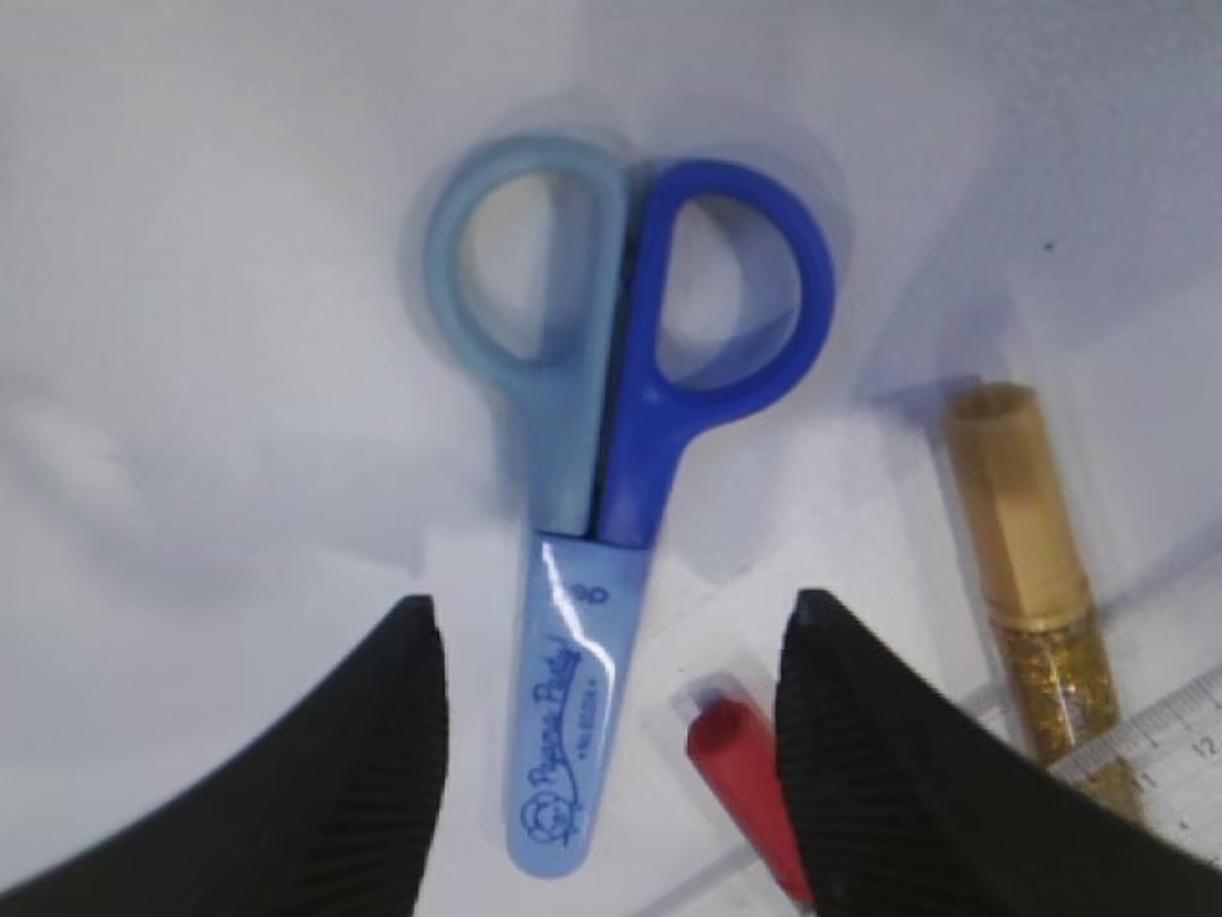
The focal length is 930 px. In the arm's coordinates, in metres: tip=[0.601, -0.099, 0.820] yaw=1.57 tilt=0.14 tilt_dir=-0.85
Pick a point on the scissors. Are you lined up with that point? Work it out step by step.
Scissors: pixel (608, 421)
Where the gripper would land: (615, 548)
Gap right in the image ≈ -0.001 m
Gap up in the image ≈ 0.018 m
Image right, in the arm's axes = (cos(yaw), sin(yaw)) = (cos(1.57), sin(1.57)) = (0.001, 1.000)
Image up, in the arm's axes = (-sin(yaw), cos(yaw)) = (-1.000, 0.001)
Move = gap right × image right + gap up × image up = -0.001 × (0.001, 1.000) + 0.018 × (-1.000, 0.001) = (-0.018, -0.001) m
Target = tip + move = (0.601, -0.099) + (-0.018, -0.001) = (0.583, -0.100) m
Length of the move = √((-0.018)² + (-0.001)²) = 0.018 m
Lined up (within 0.02 m)? 0.018 < 0.02, so yes
